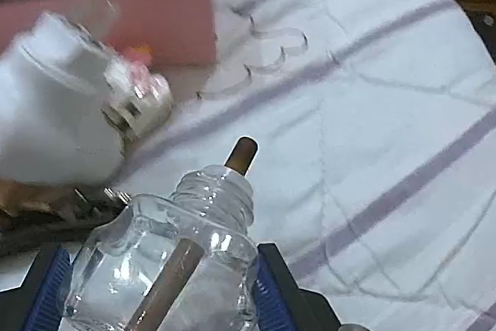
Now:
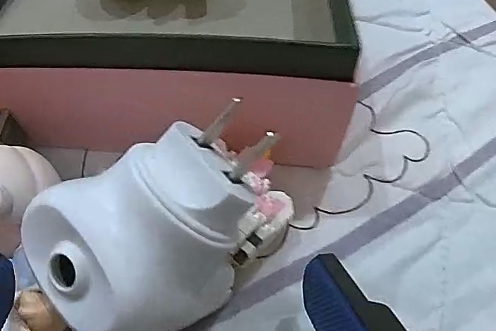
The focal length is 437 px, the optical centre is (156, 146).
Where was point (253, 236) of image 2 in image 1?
[130, 105]
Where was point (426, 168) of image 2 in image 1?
[304, 57]
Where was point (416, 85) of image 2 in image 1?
out of view
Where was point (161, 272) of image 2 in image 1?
[36, 109]
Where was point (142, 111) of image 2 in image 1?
hidden
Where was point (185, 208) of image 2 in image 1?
[50, 61]
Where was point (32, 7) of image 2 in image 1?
out of view
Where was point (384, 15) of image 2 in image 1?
out of view
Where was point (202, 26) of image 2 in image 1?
out of view
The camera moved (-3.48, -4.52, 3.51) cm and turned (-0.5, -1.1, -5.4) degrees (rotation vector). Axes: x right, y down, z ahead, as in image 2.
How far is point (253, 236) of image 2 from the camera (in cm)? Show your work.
Match in image 1: (130, 105)
Lens distortion: small
Corrected for the turn = (130, 105) rotated by (0.5, 1.1, 5.4) degrees = (143, 99)
Parallax in y = 99 - 236 = -137 px
Pixels from centre = 99 - 146 = -47 px
Depth = (focal length * move down - pixels from centre * move ahead) / parallax = (437 * (-4.52) - (-47) * 3.51) / (-137) = (-1975.24 - (-164.97)) / (-137) = -1810.27 / (-137) = 13.2 cm
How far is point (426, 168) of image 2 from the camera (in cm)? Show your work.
Match in image 1: (304, 57)
Lens distortion: too large to triangulate
Estimated depth: about 15.3 cm
